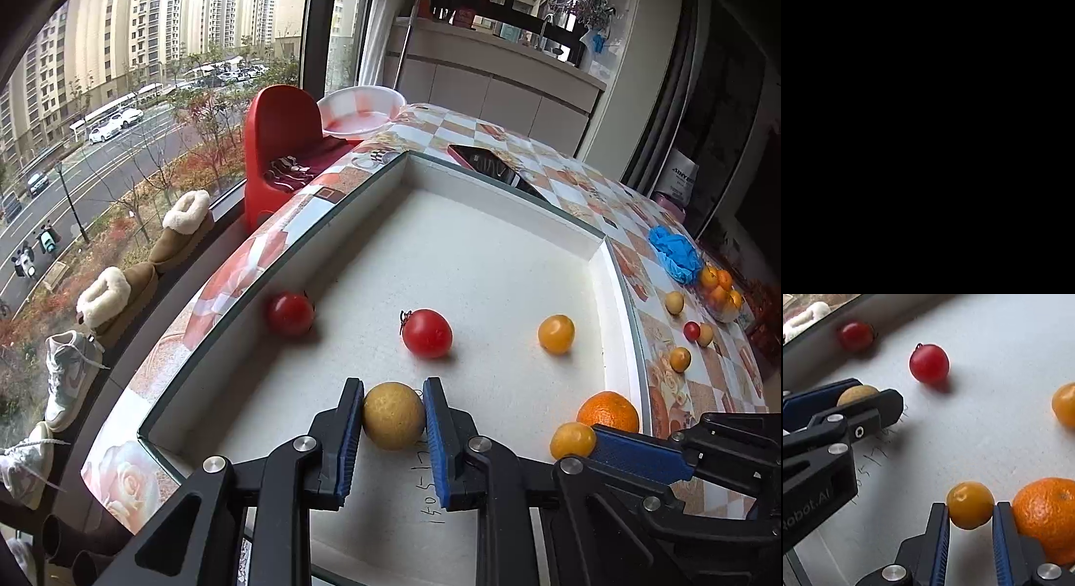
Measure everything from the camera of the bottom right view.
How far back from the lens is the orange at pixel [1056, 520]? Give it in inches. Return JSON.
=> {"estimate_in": 4.0}
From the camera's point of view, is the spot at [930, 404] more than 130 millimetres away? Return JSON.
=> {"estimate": true}
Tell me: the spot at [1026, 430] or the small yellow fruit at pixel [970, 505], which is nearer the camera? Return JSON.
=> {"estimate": "small yellow fruit at pixel [970, 505]"}
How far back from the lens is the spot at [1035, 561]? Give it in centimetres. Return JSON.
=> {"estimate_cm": 8.4}
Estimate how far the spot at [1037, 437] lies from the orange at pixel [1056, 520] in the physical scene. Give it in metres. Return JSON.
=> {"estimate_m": 0.062}
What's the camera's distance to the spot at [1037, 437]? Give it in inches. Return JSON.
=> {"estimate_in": 6.1}
